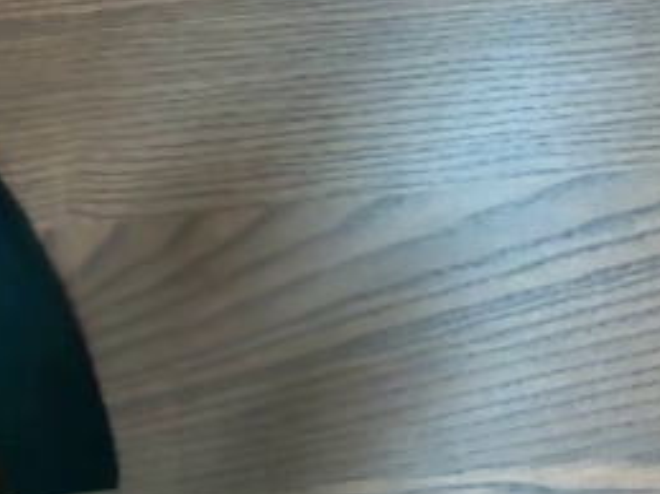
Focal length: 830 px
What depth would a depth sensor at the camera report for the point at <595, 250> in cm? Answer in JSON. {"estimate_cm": 34.5}
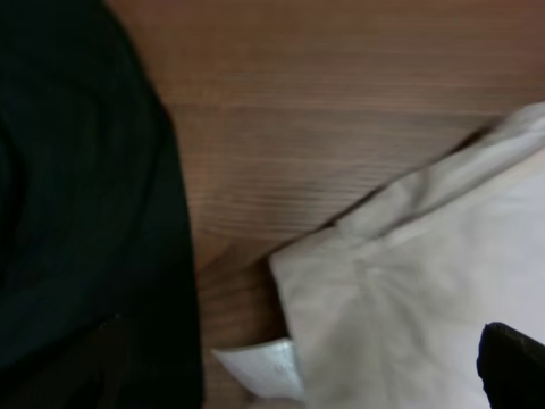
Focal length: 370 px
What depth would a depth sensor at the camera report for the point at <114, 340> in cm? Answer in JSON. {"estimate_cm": 9.4}
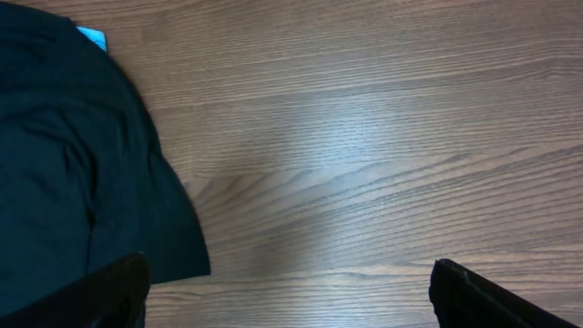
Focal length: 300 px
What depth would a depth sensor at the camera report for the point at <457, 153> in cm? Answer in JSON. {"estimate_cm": 34.8}
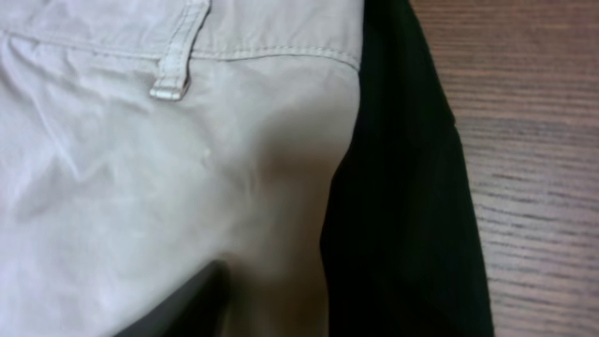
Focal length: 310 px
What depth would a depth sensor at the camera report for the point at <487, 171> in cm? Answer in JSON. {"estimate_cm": 12.6}
